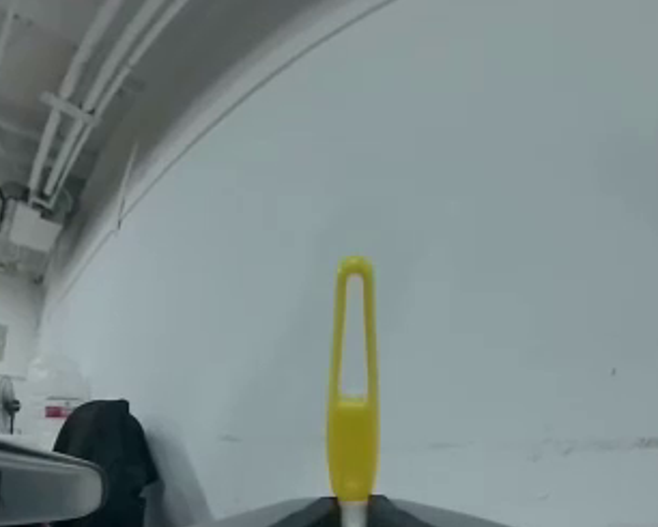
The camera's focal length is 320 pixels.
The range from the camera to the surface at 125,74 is 161.6 cm.
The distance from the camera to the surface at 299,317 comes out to 63.7 cm.
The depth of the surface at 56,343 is 248.9 cm.
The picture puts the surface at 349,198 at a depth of 66.6 cm.
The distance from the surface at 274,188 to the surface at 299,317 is 37.8 cm.
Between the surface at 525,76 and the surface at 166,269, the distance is 117.4 cm.
